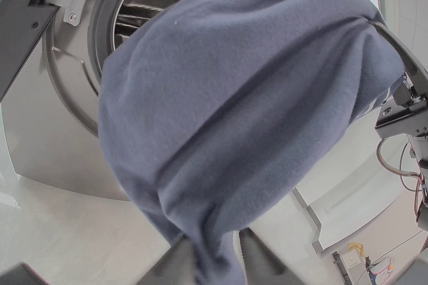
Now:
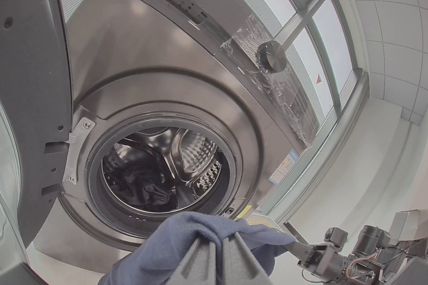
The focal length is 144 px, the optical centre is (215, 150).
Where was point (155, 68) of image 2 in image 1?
out of view
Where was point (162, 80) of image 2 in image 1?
out of view
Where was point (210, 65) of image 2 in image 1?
out of view
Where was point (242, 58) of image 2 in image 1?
out of view
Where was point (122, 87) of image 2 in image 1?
out of view
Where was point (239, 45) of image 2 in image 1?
out of view
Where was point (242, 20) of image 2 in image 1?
out of view
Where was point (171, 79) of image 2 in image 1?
out of view
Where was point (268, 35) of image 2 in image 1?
out of view
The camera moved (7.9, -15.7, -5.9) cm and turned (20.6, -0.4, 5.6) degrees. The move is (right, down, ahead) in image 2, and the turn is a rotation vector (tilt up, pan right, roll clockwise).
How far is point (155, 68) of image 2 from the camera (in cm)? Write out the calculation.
Match in image 1: out of view, so can't triangulate
Estimated depth ≈ 17.7 cm
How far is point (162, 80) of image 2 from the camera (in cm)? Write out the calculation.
Match in image 1: out of view, so can't triangulate
Estimated depth ≈ 19.1 cm
